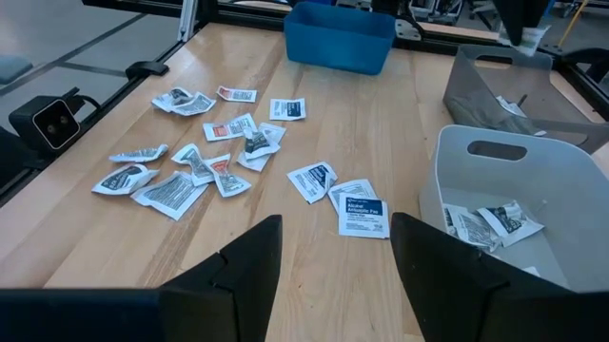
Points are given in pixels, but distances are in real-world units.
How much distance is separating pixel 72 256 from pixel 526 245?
1.344 ft

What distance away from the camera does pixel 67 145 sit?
1.126ft

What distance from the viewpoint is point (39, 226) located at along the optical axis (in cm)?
27.4

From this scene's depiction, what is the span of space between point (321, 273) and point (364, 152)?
0.569 ft

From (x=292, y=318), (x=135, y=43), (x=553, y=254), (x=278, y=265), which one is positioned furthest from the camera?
(x=135, y=43)

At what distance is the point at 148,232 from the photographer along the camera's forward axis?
0.279m

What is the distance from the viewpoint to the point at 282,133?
1.302ft

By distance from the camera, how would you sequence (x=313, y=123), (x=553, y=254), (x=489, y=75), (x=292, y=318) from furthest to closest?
(x=489, y=75), (x=313, y=123), (x=553, y=254), (x=292, y=318)

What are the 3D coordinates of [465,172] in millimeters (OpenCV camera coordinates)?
(167, 2, 325)

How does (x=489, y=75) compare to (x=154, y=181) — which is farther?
(x=489, y=75)

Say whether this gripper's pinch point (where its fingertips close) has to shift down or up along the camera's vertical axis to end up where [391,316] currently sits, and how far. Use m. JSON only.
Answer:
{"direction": "down", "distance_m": 0.096}

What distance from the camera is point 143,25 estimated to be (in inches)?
97.32

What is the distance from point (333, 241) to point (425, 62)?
0.455 m

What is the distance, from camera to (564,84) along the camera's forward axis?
0.566 m

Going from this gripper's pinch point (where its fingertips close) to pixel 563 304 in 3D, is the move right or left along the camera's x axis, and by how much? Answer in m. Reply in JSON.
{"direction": "right", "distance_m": 0.025}

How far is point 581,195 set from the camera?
0.897 ft

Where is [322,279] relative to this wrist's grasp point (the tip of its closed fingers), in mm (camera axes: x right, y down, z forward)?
(2, 73, 150)

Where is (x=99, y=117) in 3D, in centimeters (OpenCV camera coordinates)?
(-26.5, -6.8, 39.1)

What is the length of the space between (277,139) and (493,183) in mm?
249

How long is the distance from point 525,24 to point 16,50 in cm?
275.5

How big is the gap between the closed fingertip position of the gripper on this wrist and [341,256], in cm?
17.9

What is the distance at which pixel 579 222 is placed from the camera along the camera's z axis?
272mm

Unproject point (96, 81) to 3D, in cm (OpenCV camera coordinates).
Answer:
(-125.2, -53.1, 182.2)

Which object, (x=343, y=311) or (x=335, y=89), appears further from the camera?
(x=335, y=89)

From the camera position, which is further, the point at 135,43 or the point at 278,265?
the point at 135,43

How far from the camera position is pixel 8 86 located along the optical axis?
171.3cm

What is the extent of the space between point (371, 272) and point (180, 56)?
0.472 meters
